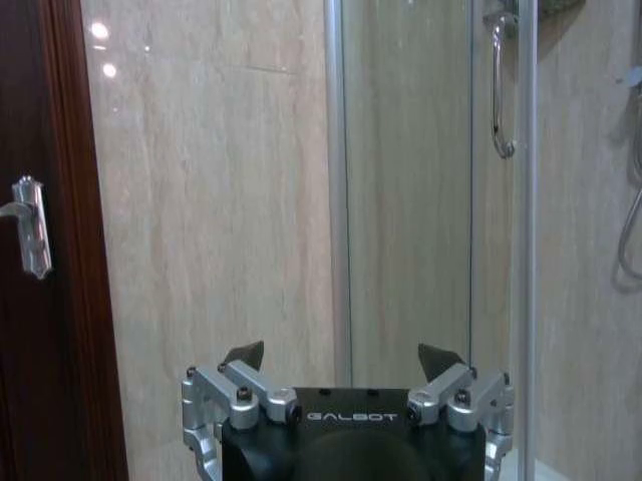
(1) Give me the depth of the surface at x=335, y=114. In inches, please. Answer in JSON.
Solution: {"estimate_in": 31.6}
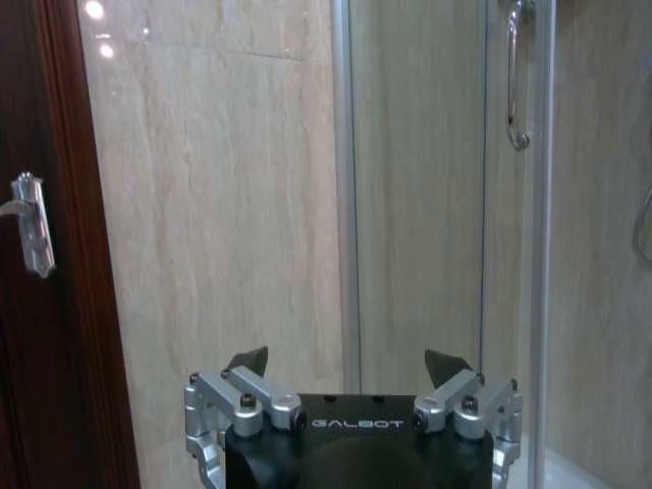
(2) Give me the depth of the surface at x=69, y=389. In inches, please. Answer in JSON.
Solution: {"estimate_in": 25.3}
